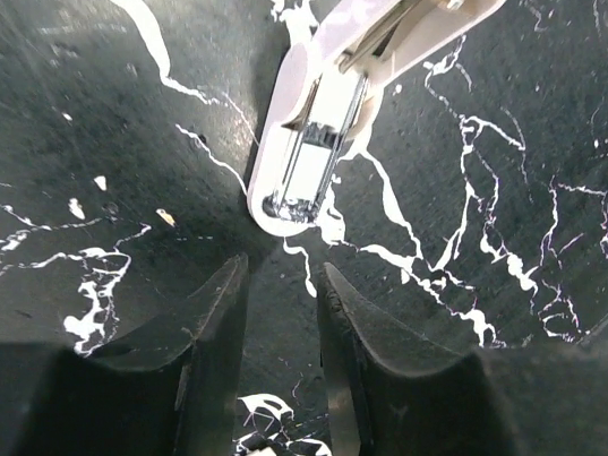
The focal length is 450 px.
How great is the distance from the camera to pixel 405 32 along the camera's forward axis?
122 millimetres

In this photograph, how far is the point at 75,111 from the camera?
0.427 feet

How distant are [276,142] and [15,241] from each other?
90 millimetres

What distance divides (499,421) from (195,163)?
0.133 metres

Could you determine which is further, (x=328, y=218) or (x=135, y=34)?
(x=328, y=218)

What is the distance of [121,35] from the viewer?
128 millimetres

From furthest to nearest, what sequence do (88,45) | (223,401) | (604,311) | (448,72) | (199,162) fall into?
(604,311) > (448,72) > (199,162) > (88,45) > (223,401)

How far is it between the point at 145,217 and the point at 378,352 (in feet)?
0.337

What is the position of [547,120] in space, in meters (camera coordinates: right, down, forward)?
(0.110, -0.049, 0.203)

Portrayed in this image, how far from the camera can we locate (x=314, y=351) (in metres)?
0.199

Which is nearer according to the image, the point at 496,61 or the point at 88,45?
the point at 88,45

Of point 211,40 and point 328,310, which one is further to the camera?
point 211,40

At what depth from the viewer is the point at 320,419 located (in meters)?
0.216

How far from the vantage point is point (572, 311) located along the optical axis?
0.262 m

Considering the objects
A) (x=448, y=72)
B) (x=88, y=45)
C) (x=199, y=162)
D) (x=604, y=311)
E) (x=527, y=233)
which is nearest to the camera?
(x=88, y=45)

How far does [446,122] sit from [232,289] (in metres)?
0.118

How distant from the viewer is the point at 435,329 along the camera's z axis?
8.80 inches

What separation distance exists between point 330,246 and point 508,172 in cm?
9.2

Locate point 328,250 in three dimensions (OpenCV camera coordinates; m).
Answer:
(0.010, 0.009, 0.183)

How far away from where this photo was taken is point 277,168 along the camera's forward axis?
0.151 meters

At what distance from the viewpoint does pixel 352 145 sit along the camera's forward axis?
17.0 cm

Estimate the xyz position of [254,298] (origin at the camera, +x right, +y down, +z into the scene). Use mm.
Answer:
(-20, 28, 178)

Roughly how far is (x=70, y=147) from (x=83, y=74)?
0.89 inches
